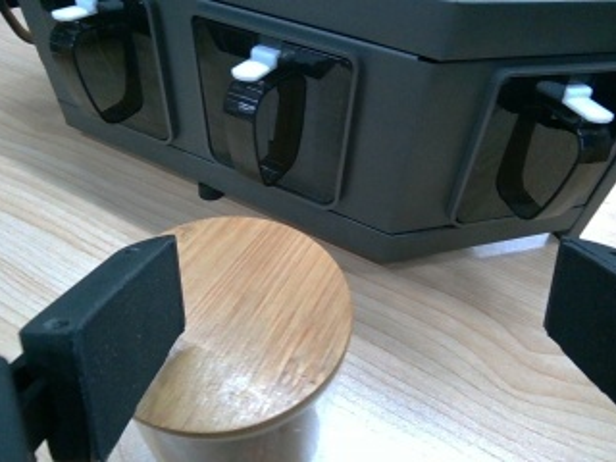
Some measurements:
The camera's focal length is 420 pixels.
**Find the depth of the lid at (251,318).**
The estimated depth of the lid at (251,318) from the camera is 0.103 meters.

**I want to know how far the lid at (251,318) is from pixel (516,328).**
The real-world distance between the lid at (251,318) and pixel (516,328) is approximately 0.160 meters.

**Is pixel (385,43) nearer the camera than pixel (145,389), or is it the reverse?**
Of pixel (385,43) and pixel (145,389), the shallower in depth is pixel (145,389).

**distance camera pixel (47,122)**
The camera is separated from pixel (47,122) by 0.320 meters.

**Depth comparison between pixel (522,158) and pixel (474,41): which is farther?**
Of the pair pixel (522,158) and pixel (474,41), the one farther out is pixel (522,158).

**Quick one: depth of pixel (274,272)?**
The range from the camera to pixel (274,272) is 0.114 meters.

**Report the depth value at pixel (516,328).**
Looking through the camera, pixel (516,328) is about 0.206 meters away.

